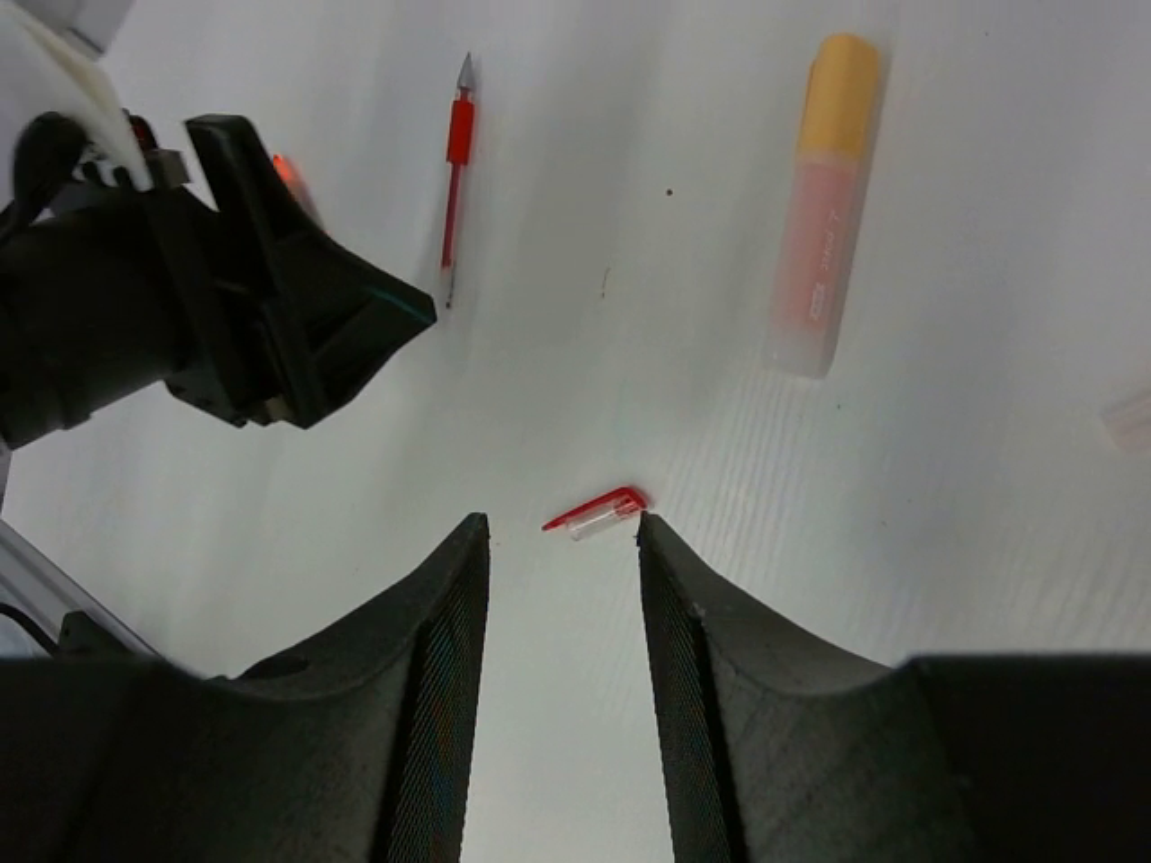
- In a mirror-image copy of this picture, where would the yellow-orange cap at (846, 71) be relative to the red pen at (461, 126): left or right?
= left
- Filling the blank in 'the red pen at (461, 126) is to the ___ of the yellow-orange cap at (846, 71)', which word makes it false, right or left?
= right
